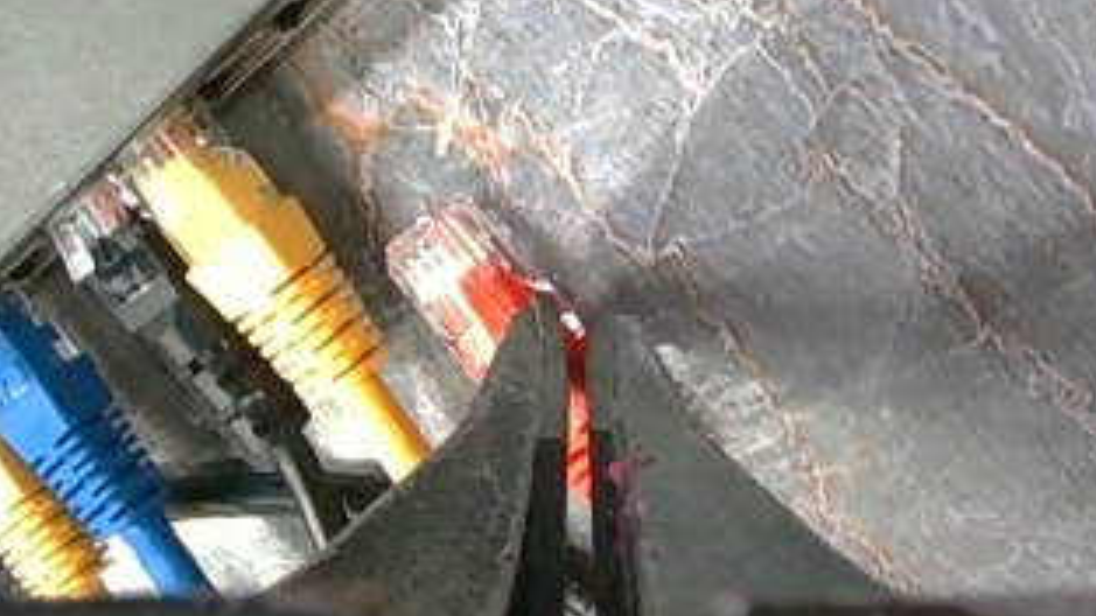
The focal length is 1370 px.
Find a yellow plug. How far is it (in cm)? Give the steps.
Pixel: (243, 232)
Edge pixels: (245, 334), (332, 253)
Apparent size = √((332 − 245)² + (334 − 253)²) = 119 px
Actual size ≈ 1.4 cm
Distance from the camera = focal length × actual size / apparent size = 1370 × 1.4 / 119 = 16.1 cm
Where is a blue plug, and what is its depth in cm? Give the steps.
Pixel: (47, 397)
Edge pixels: (49, 487), (124, 418)
Apparent size = √((124 − 49)² + (487 − 418)²) = 102 px
Actual size ≈ 1.3 cm
Distance from the camera = focal length × actual size / apparent size = 1370 × 1.3 / 102 = 17.5 cm
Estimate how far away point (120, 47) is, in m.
0.141
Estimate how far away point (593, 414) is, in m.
0.119
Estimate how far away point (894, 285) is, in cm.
14.4
